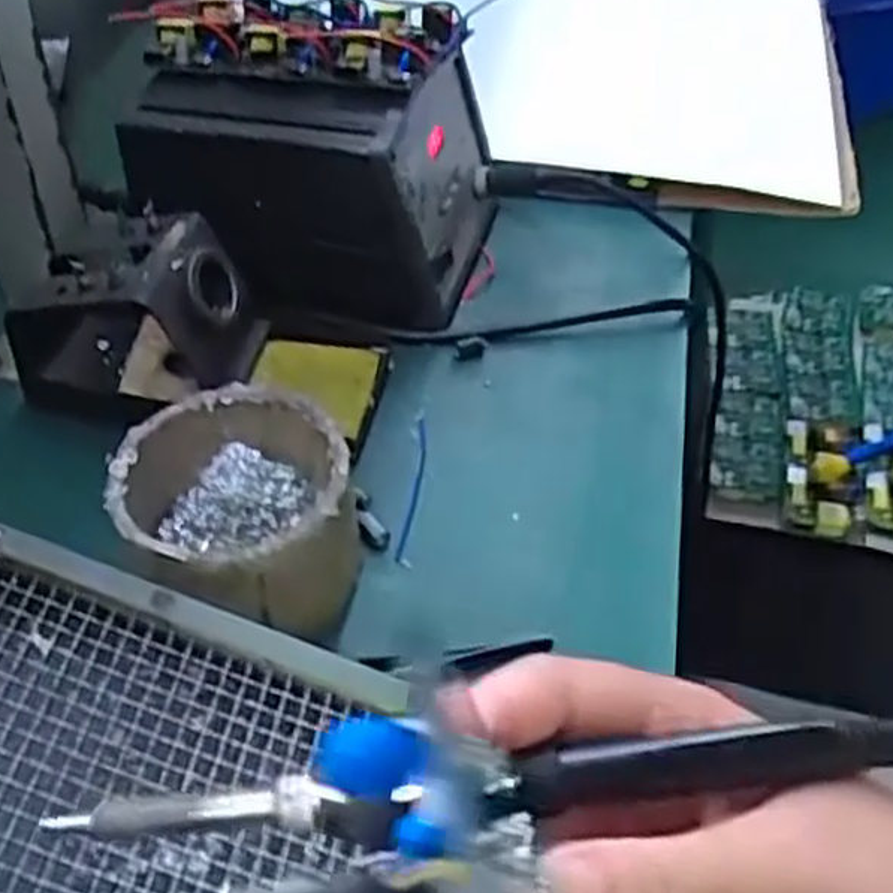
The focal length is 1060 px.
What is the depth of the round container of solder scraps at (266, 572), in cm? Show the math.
Opposite edges: (104, 507), (354, 507)
Actual size ≈ 9.4 cm
Apparent size = 354 − 104 = 250 px
Distance from the camera = focal length × actual size ÷ apparent size = 1060 × 9.4 ÷ 250 = 39.9 cm
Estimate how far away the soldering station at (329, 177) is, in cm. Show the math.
Opposite edges: (130, 201), (496, 204)
Actual size ≈ 19.3 cm
Apparent size = √((496 − 130)² + (204 − 201)²) = 366 px
Distance from the camera = focal length × actual size ÷ apparent size = 1060 × 19.3 ÷ 366 = 55.9 cm
